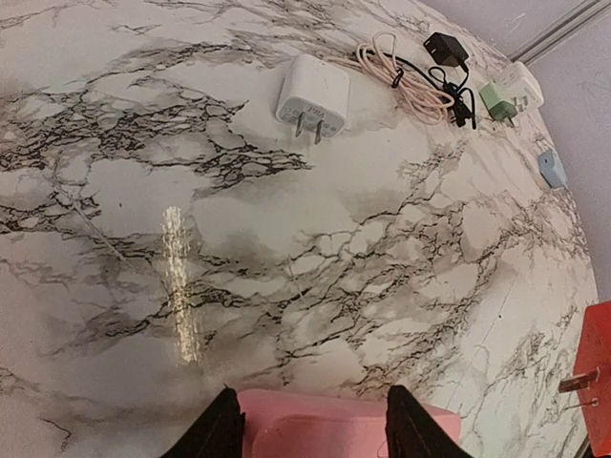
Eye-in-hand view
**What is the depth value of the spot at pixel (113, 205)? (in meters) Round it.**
approximately 0.13 m

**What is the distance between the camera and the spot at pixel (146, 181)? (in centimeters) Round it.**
approximately 15 cm

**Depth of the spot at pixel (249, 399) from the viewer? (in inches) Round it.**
approximately 4 in

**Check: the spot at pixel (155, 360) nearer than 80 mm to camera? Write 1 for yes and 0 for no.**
0

